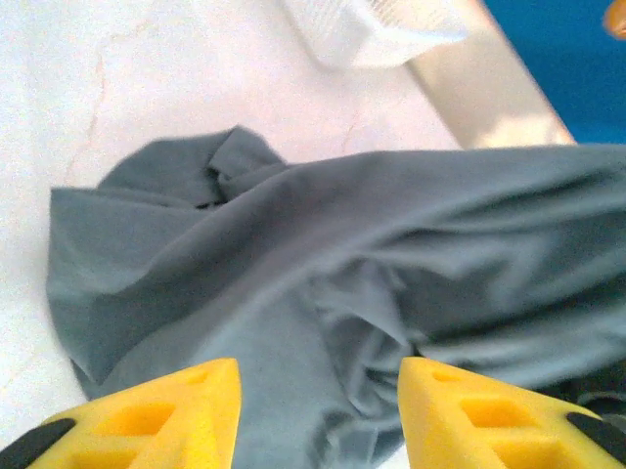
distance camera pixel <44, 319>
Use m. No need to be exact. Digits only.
0.23
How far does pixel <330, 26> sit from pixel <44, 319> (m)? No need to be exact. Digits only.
0.40
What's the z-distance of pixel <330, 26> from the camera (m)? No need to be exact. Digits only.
0.44
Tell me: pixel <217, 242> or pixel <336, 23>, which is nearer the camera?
pixel <217, 242>
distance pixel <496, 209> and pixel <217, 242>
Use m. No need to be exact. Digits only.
0.13
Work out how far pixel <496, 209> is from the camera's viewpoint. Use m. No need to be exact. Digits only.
0.14
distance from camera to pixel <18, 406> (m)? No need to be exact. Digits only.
0.21
